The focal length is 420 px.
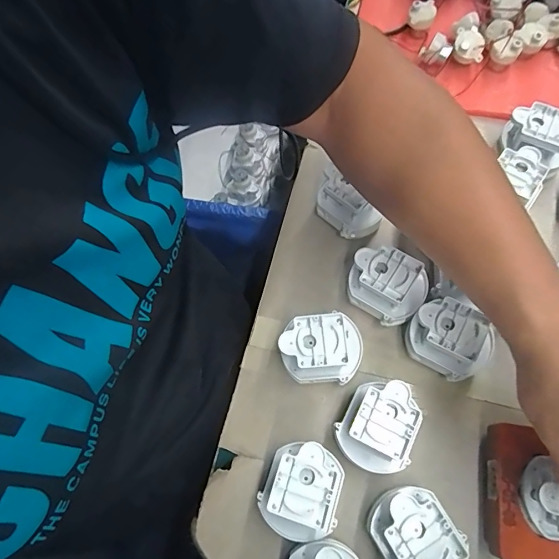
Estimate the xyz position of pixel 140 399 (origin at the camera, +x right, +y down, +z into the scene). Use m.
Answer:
(-0.099, 0.086, 0.291)

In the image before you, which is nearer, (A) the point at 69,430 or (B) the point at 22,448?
(B) the point at 22,448

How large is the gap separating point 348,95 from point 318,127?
0.03 m

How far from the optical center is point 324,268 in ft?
1.40

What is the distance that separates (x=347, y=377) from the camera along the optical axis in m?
0.35

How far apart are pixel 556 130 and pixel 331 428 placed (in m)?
0.36

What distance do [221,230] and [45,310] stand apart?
0.49 meters

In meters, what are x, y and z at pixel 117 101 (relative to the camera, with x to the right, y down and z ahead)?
(-0.086, -0.094, 0.226)

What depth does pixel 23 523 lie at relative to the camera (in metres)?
0.20

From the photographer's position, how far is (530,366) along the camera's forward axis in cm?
25.1

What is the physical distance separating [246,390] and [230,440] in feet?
0.15

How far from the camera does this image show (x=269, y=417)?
0.37m

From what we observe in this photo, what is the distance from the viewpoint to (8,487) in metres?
0.19

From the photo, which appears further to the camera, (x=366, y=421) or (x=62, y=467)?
(x=366, y=421)

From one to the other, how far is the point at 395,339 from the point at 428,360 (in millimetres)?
39

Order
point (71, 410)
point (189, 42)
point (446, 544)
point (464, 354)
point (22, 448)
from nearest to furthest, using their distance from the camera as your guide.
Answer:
point (22, 448), point (71, 410), point (189, 42), point (446, 544), point (464, 354)

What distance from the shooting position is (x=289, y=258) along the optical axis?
438 millimetres

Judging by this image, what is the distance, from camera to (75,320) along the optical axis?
22.8cm

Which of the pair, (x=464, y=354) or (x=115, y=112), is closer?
(x=115, y=112)

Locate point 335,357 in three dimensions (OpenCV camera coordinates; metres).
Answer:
(0.046, 0.064, 0.338)

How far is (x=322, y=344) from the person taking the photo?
1.125ft

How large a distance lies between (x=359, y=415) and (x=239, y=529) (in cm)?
13.6

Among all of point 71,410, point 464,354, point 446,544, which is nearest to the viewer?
point 71,410
